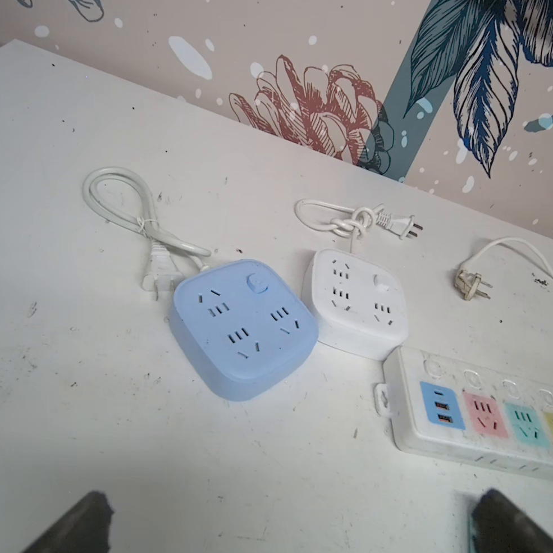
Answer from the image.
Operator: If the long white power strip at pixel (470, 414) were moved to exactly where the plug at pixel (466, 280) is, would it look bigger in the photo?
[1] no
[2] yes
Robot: [1] no
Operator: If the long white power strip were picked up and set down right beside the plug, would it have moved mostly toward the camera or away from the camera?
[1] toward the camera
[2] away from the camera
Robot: [2] away from the camera
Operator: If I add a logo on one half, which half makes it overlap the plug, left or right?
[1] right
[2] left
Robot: [1] right
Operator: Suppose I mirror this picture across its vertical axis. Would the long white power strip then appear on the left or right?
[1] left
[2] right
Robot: [1] left
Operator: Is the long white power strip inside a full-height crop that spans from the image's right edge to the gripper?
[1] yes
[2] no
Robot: [1] yes
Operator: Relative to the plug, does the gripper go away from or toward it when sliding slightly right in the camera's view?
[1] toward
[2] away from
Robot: [1] toward
